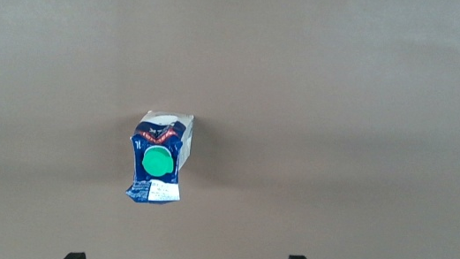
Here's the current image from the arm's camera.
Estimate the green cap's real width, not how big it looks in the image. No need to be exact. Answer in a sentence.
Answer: The physical width of the green cap comes out to 34mm.
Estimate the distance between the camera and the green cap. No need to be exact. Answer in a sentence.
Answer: The depth of the green cap is 381mm.
